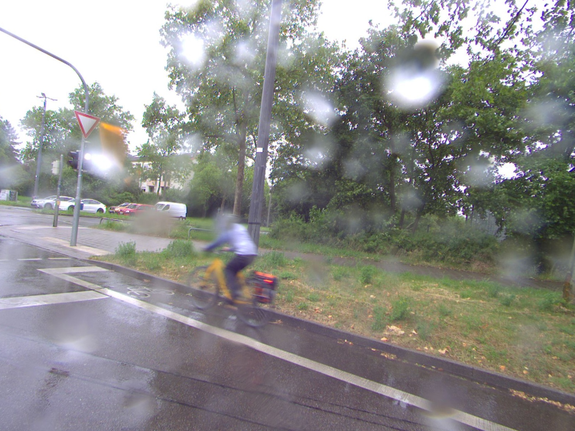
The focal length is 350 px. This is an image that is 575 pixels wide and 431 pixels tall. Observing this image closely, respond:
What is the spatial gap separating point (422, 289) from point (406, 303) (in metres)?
2.14

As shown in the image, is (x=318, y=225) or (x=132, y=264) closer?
(x=132, y=264)

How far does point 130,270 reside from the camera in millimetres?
7874

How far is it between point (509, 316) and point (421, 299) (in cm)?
143

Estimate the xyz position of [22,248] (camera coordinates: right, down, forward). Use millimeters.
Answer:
(-7288, 854, 9347)

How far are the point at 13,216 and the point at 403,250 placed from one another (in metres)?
20.4

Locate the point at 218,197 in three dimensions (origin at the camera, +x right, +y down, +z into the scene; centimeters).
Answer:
(-1490, -379, 7595)

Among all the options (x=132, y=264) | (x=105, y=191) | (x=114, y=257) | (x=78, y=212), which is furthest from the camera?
(x=105, y=191)

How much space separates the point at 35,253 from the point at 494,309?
10.5m

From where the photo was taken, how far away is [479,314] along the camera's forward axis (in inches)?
248

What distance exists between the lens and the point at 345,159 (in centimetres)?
1999

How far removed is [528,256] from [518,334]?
10.4 m

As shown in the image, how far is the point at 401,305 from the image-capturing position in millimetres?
5947

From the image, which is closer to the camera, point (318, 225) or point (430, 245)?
point (430, 245)

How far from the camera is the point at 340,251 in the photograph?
1494cm

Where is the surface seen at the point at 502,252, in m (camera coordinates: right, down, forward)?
(8.04, 1.34, 13.74)

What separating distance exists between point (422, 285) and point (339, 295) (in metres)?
2.29

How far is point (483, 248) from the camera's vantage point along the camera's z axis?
1383cm

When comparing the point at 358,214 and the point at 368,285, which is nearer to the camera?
the point at 368,285

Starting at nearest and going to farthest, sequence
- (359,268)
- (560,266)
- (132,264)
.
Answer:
(132,264) → (359,268) → (560,266)

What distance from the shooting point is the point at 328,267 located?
361 inches

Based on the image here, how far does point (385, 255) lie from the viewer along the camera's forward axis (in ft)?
48.8

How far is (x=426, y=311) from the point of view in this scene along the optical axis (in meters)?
6.32
